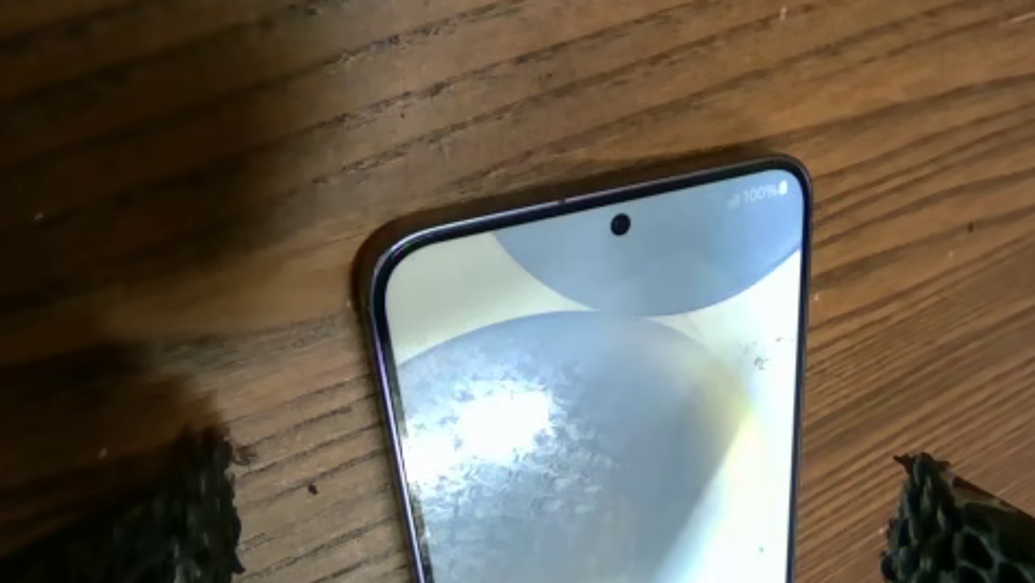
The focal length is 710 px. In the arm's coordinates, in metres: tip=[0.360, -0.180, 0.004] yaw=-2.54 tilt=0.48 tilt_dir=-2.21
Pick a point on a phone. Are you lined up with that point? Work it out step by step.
Phone: pixel (588, 320)
Going straight down, the gripper lands at: (515, 437)
Gap right in the picture ≈ 0.012 m
Gap up in the picture ≈ 0.017 m
Picture right, in the arm's axes = (cos(yaw), sin(yaw)) = (cos(-2.54), sin(-2.54)) = (-0.824, -0.566)
Picture up, in the arm's axes = (-sin(yaw), cos(yaw)) = (0.566, -0.824)
Move = gap right · picture right + gap up · picture up = 0.012 · (-0.824, -0.566) + 0.017 · (0.566, -0.824) = (0.000, -0.021) m
Target = tip + move = (0.360, -0.180) + (0.000, -0.021) = (0.360, -0.201) m
Length of the move = √(0.000² + (-0.021)²) = 0.021 m
Lined up (within 0.02 m)? 0.021 ≥ 0.02, so no
